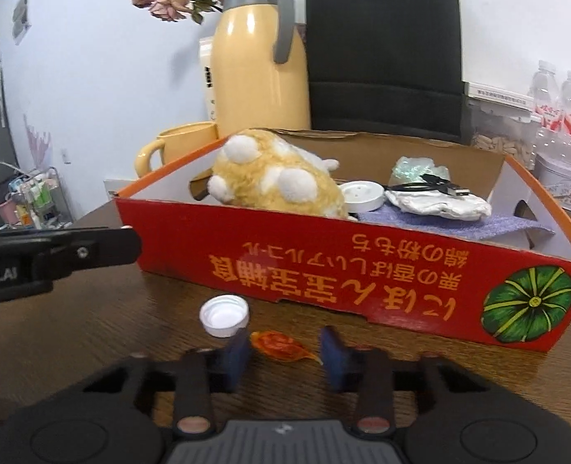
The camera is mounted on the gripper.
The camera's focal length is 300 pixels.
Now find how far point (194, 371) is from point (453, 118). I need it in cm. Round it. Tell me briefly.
Straight-line distance, point (453, 118) to point (194, 371): 46 cm.
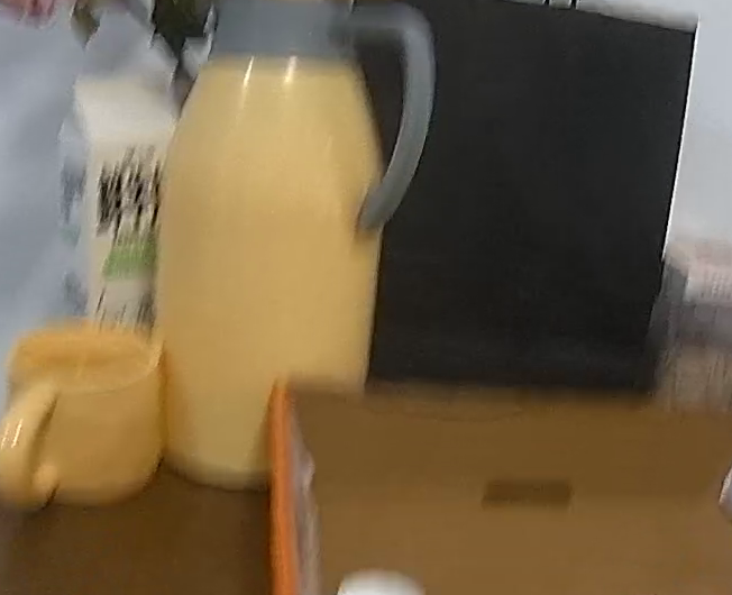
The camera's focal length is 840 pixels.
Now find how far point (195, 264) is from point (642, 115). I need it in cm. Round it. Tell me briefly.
Straight-line distance, point (642, 115) to point (195, 264): 34 cm.
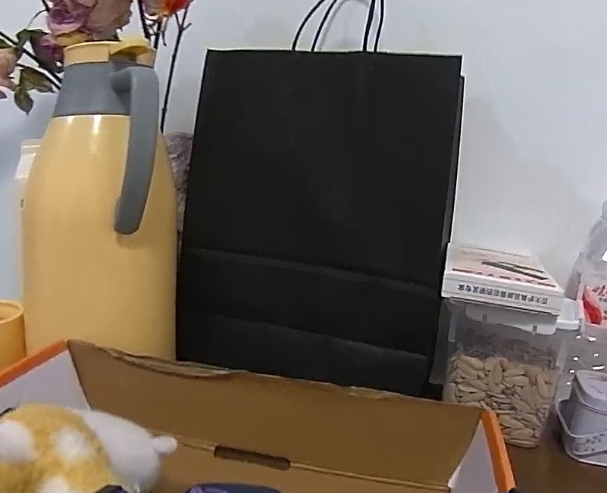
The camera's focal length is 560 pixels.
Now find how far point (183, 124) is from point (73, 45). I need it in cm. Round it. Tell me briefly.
Straight-line distance, point (73, 45) to point (183, 124): 25 cm.
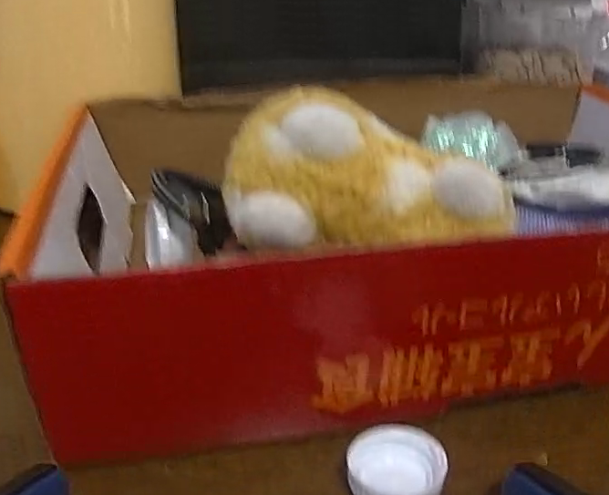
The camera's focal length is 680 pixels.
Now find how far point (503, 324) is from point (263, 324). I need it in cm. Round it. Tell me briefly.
Straight-line distance, point (263, 324) to point (503, 324): 8 cm.
